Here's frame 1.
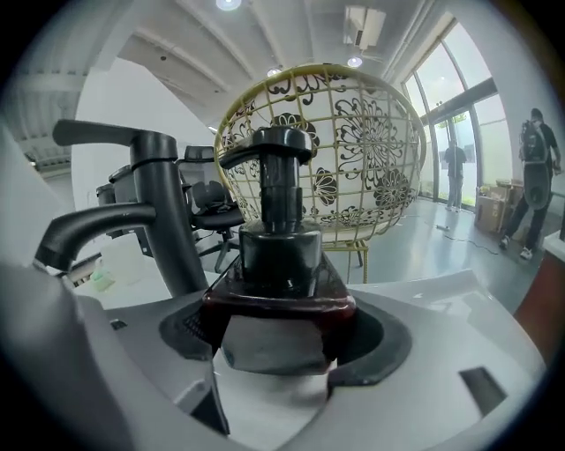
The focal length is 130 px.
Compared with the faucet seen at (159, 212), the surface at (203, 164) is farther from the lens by 42in.
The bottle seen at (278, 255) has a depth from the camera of 3in.
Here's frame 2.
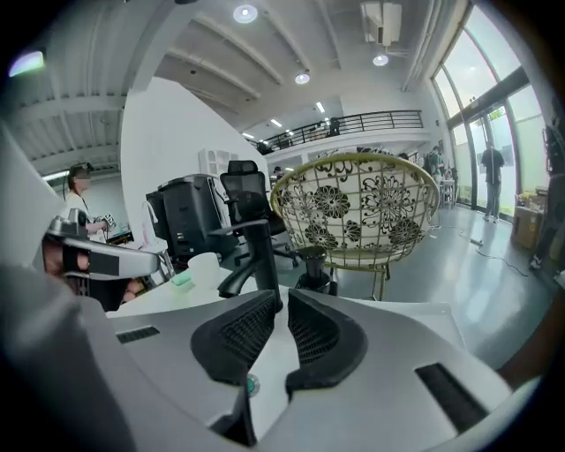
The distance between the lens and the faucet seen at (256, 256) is 8in.
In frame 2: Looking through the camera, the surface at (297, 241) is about 16in away.
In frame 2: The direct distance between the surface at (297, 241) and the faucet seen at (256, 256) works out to 9in.
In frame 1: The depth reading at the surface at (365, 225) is 10in.
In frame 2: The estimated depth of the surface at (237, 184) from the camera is 54in.
